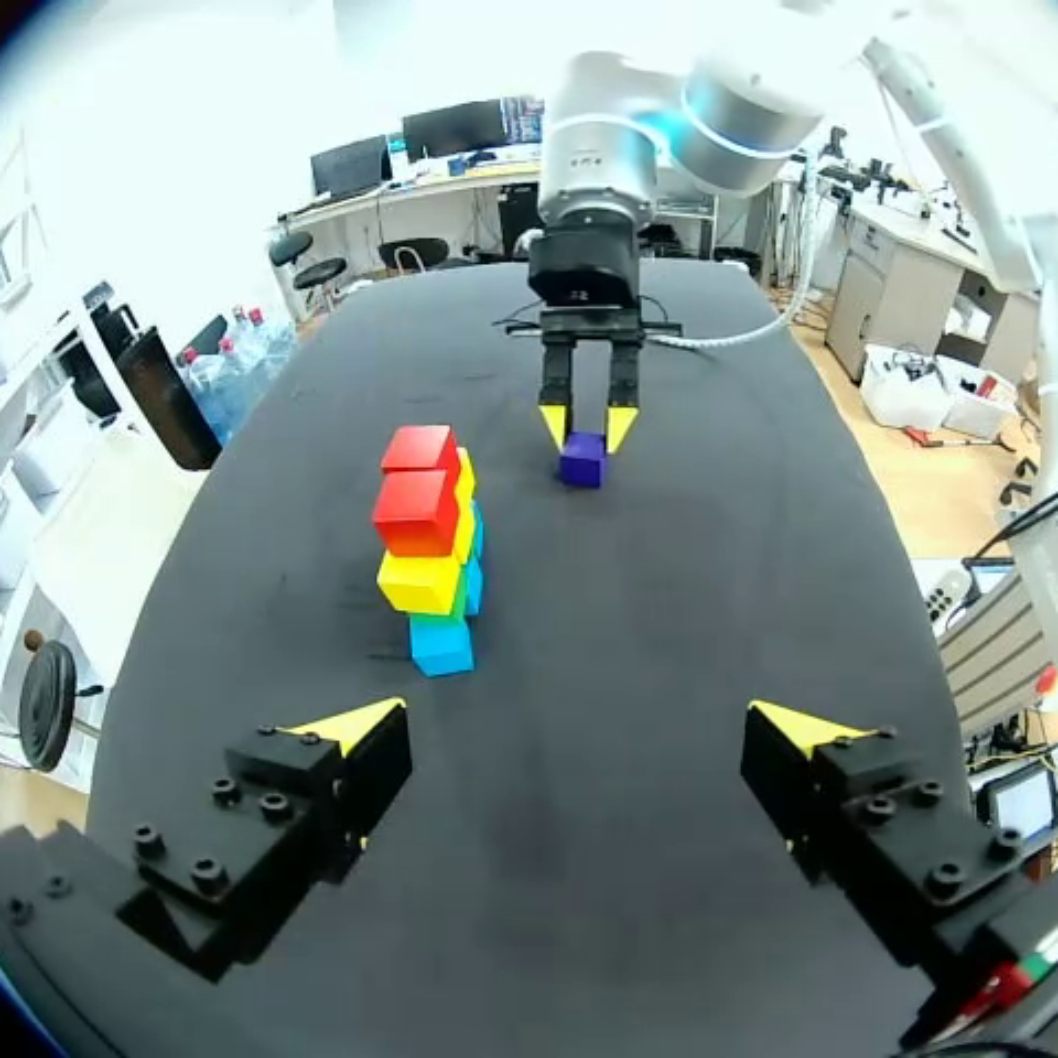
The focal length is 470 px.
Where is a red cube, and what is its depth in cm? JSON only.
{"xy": [417, 508], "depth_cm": 19.5}
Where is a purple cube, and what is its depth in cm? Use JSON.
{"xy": [585, 450], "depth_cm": 34.0}
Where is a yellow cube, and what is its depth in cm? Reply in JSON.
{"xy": [417, 585], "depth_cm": 20.6}
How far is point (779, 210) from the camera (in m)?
1.93
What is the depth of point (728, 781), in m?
0.22
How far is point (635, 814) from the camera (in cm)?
21.6
